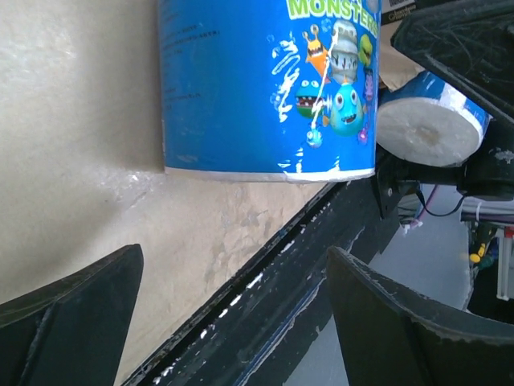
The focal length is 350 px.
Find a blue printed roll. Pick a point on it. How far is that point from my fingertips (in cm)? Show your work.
Where the fingertips would meet: at (232, 252), depth ≈ 14.8 cm
Blue printed roll: at (270, 62), depth ≈ 13.3 cm
Ahead = object depth - fingertip depth = 13.3 - 14.8 = -1.5 cm
Right of the fingertips ≈ 1.5 cm
Down from the fingertips ≈ -7.5 cm
Straight-line distance = sqrt(ahead^2 + right^2 + down^2) = sqrt((-1.5)^2 + 1.5^2 + (-7.5)^2) = 7.8 cm
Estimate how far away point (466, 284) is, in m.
0.800
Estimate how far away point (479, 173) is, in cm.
36.7
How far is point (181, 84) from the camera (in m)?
0.151
